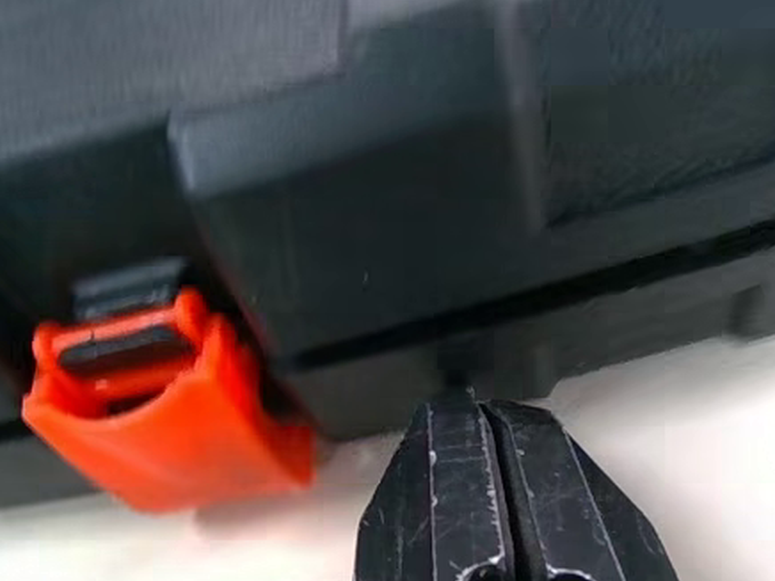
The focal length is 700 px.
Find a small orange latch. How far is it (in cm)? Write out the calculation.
Pixel: (153, 414)
Edges: (43, 438), (264, 383)
Size in the image = √((264 - 43)² + (438 - 383)²) = 228 px
True size ≈ 2.7 cm
Distance from the camera = focal length × true size / size in the image = 700 × 2.7 / 228 = 8.3 cm
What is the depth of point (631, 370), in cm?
11.1
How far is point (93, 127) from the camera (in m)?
0.07
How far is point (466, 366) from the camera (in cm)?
9.6
